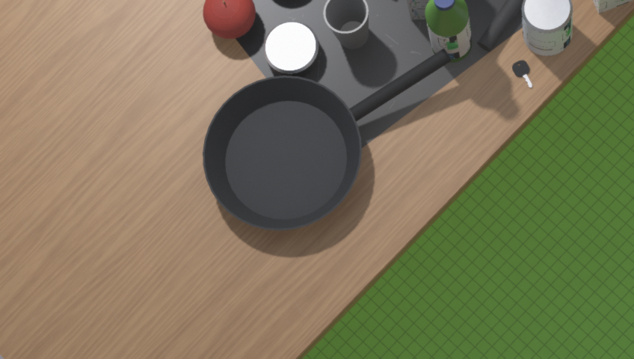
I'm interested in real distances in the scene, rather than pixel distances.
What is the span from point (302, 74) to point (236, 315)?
0.38 metres

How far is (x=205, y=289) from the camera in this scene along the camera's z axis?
2.60 meters

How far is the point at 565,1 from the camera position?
2530mm

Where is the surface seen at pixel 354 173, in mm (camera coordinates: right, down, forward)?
(55, -8, 2579)

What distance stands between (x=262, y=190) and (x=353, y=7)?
1.012 feet

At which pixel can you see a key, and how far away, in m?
[522,70], 2.624 m

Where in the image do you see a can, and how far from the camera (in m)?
(547, 25), 2.524 m

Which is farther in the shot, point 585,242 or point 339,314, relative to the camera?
point 585,242

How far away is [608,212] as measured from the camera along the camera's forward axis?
332.6cm

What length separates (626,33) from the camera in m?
3.41

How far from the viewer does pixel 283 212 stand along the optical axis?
2.61 m

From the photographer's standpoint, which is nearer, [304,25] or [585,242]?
[304,25]

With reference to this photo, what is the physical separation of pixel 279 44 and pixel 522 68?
0.37 m

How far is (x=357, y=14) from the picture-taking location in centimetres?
265.2

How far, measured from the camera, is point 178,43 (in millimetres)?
2711

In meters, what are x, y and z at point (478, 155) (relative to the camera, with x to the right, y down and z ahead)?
(0.241, -0.035, 2.602)

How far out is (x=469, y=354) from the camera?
3.29m

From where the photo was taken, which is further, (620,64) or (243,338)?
(620,64)

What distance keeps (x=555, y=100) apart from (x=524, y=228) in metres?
0.26
